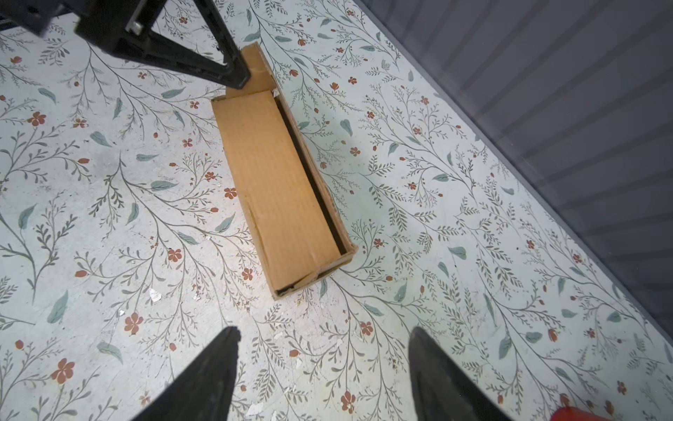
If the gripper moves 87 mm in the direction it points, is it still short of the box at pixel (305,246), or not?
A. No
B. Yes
A.
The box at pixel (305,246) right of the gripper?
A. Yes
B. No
B.
